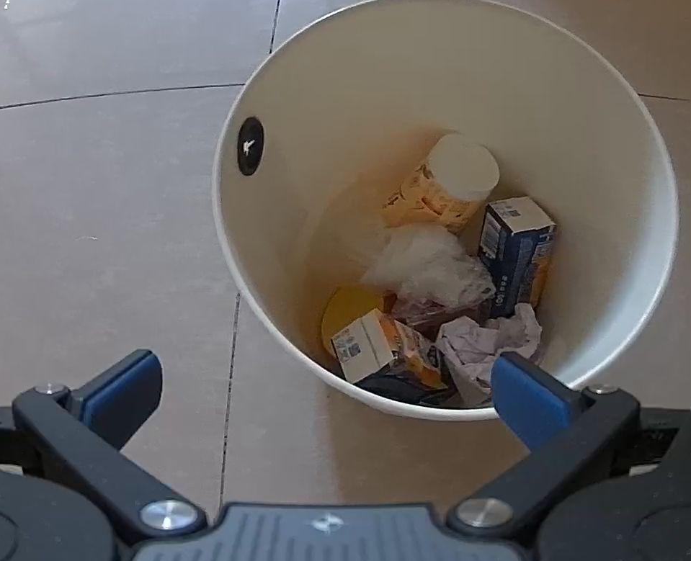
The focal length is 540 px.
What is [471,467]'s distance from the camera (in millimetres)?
473

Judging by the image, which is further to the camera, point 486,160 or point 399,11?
point 486,160

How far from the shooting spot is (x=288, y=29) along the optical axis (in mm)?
629

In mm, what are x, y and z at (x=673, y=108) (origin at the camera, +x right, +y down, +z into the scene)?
(430, -212, 580)

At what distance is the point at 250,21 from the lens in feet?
2.08

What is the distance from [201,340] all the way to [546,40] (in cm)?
39.9

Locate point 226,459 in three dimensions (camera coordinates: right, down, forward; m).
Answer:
(-0.110, 0.170, 0.479)

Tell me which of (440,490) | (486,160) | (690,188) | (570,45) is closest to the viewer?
(570,45)

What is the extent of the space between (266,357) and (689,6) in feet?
2.62

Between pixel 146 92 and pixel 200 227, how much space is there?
204 mm

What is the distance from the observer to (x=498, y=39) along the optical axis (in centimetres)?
30.7

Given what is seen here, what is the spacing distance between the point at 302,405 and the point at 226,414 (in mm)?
72

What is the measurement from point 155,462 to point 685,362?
0.55 metres

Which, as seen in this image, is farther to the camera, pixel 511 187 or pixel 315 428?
pixel 315 428

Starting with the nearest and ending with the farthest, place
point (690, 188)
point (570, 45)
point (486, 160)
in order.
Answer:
1. point (570, 45)
2. point (486, 160)
3. point (690, 188)

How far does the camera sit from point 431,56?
0.33 m

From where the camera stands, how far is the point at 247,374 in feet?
1.64

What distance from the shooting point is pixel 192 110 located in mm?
576

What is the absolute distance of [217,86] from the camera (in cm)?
59.2

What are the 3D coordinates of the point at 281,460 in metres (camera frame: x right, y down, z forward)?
(-0.058, 0.168, 0.480)

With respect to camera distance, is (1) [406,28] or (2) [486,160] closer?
(1) [406,28]

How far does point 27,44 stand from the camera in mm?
651

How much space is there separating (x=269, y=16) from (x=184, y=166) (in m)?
0.25
